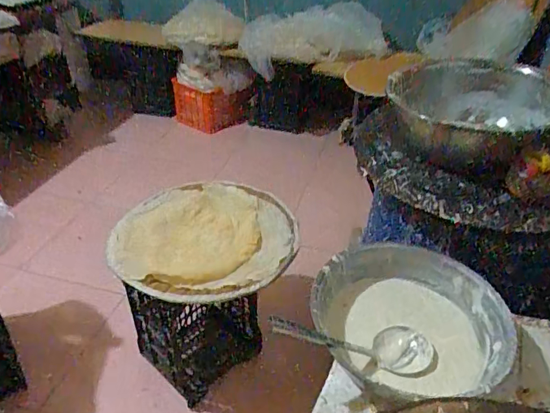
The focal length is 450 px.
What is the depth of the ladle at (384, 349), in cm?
84.2
